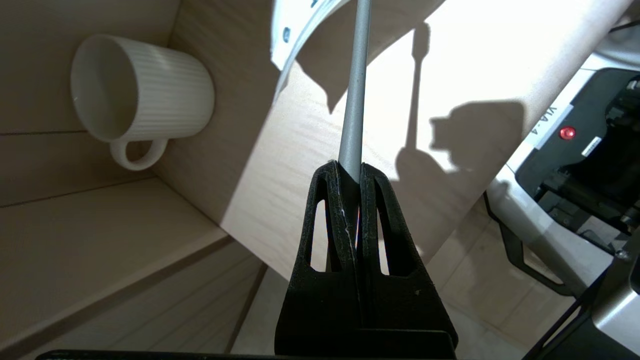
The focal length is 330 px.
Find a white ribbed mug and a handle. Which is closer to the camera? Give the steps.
White ribbed mug: pixel (141, 83), depth ≈ 26.1 cm
Handle: pixel (136, 165), depth ≈ 33.0 cm
Compare the depths: 26.1 < 33.0
Closer to the camera: white ribbed mug
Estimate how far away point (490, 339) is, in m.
1.01
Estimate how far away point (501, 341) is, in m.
0.99
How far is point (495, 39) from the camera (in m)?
0.24
